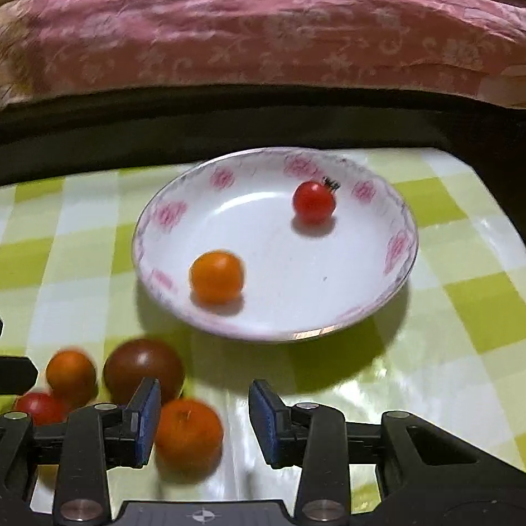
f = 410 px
Suppose the gripper picks items starting from the bottom of the frame and working up. Which of the red cherry tomato at (42, 409) or the small orange fruit at (217, 278) does it pick first? Answer: the red cherry tomato
If this photo were printed on clear film and viewed from the back, would the red cherry tomato at (42, 409) be on the right or left of the small orange fruit at (217, 278)? Answer: right
Would the part of the flowered plate at (399, 252) be in the half of this photo touching the neighbouring image if the neighbour went on the right? Answer: yes
If arms enter from the left and right edges of the photo and the nearer arm always does the grasp, should the right arm take the red cherry tomato at (42, 409)? Answer: no
